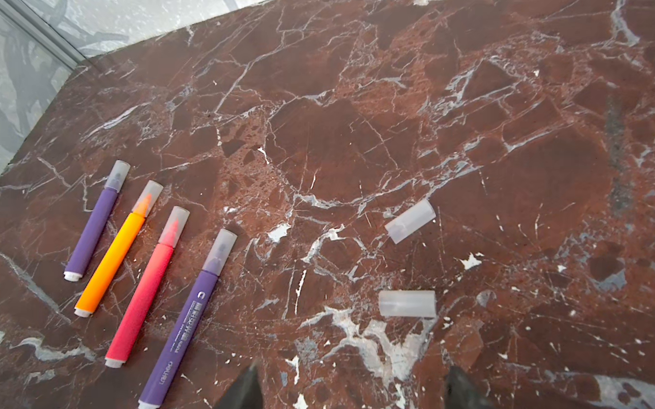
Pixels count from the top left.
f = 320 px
Q1. The point at (93, 324) — depth?
A. 10.4 cm B. 57.3 cm C. 32.4 cm D. 18.3 cm
A1. C

Q2. Of the point at (315, 270) and the point at (417, 5), which one is farther from the camera?
A. the point at (417, 5) B. the point at (315, 270)
A2. A

Q3. What's the camera's distance to the point at (39, 279)?
A. 38.9 cm B. 58.0 cm
A3. A

Q4. What's the depth of the point at (99, 236) in this frame?
A. 38.0 cm B. 73.6 cm
A4. A

Q5. please estimate depth for the point at (291, 107)
A. 61.9 cm B. 35.8 cm C. 20.7 cm
A5. B

